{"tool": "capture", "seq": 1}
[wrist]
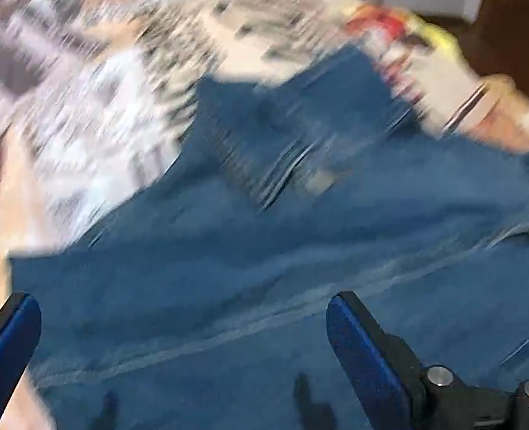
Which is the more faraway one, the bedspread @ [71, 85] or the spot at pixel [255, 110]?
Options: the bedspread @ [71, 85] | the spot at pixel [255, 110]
the bedspread @ [71, 85]

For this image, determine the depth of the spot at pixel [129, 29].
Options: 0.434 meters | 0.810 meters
0.434 meters

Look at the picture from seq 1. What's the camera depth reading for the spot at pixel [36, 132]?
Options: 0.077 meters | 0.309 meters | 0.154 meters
0.309 meters

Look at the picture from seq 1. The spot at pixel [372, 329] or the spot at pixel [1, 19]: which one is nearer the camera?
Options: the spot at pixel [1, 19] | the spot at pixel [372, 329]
the spot at pixel [372, 329]

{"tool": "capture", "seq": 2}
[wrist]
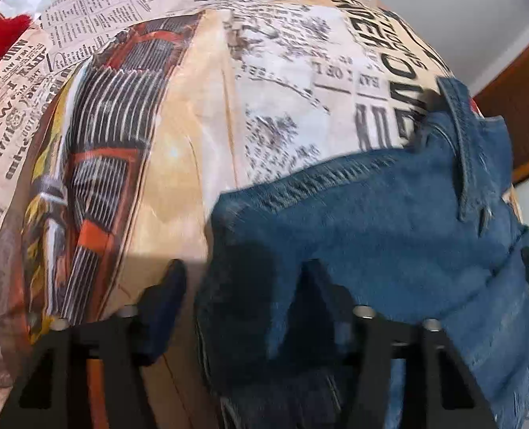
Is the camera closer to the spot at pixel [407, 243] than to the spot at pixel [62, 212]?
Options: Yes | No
No

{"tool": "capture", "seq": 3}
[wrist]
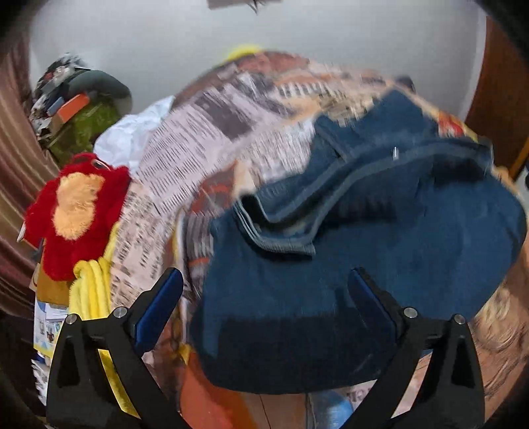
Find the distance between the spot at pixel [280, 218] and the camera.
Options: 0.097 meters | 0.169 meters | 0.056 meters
0.169 meters

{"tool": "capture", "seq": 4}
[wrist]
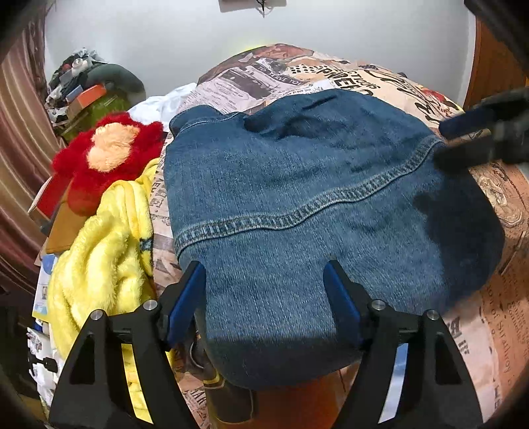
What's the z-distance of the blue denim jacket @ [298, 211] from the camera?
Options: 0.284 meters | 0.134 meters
0.134 meters

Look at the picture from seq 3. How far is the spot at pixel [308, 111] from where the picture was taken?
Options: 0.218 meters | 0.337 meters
0.337 meters

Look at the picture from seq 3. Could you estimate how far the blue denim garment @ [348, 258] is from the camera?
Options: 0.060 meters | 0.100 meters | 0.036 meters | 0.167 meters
0.167 meters

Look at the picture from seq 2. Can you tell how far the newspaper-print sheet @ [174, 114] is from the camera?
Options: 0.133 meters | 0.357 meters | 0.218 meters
0.133 meters

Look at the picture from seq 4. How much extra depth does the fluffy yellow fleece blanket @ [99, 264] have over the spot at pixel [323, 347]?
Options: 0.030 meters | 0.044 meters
0.030 meters

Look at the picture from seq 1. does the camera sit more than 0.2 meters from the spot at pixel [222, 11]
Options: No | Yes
Yes

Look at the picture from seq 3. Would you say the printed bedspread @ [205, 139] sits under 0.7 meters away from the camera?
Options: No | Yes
Yes

